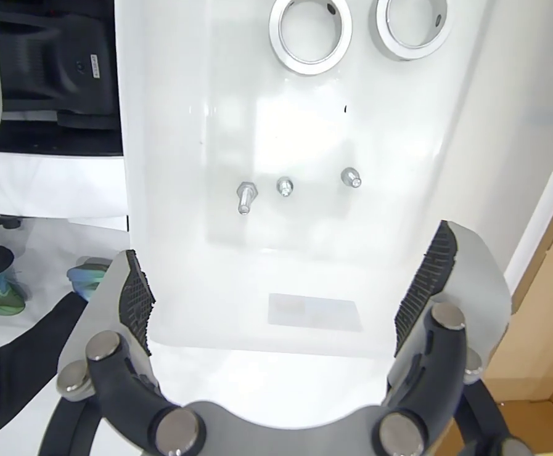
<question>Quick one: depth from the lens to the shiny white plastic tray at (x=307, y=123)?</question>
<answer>approximately 20.7 centimeters</answer>
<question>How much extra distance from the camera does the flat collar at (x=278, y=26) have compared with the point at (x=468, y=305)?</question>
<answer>approximately 9.2 centimeters</answer>
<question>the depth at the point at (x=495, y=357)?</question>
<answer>approximately 30.1 centimeters</answer>
